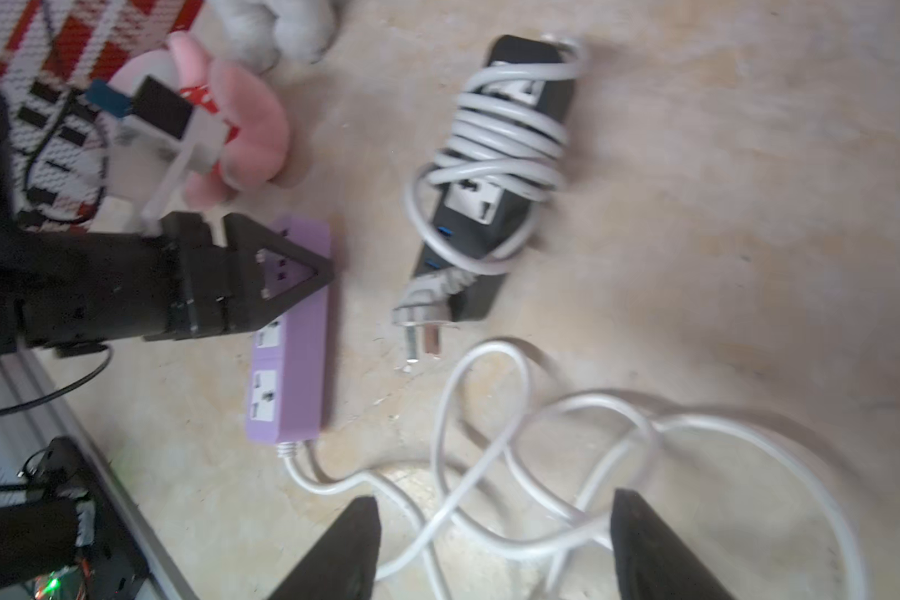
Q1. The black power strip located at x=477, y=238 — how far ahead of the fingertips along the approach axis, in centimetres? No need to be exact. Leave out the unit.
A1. 16

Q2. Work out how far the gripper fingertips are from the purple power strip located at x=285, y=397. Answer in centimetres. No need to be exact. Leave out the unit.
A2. 23

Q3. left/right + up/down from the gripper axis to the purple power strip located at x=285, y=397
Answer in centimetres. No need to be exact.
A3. left by 15; down by 8

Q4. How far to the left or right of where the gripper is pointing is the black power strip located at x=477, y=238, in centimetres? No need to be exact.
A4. left by 1

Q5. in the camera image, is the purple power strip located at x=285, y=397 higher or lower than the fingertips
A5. higher

